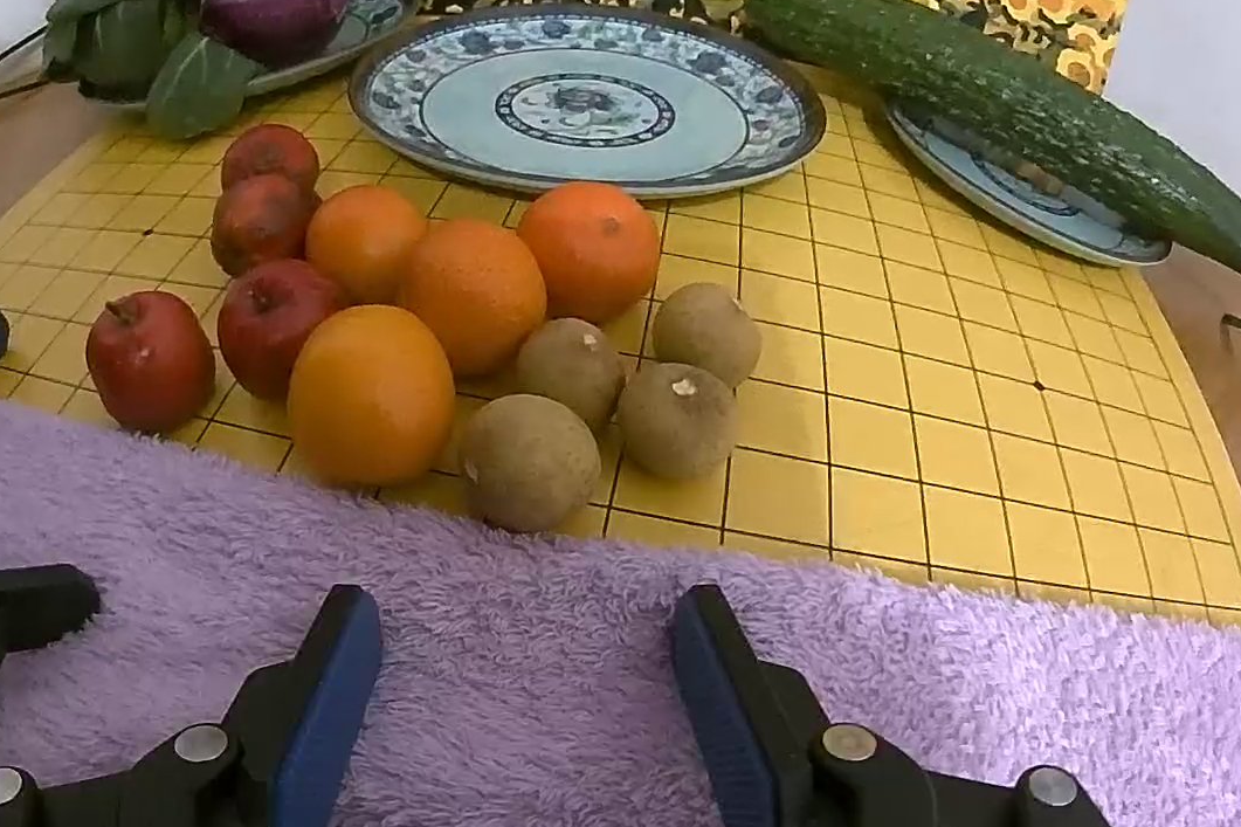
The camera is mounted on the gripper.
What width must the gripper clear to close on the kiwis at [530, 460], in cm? Roughly 2.5 cm.
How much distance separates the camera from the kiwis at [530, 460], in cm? That's 12.8 cm.
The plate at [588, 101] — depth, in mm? Roughly 261 mm from the viewpoint.
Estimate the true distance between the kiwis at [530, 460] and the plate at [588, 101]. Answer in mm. Around 188 mm.
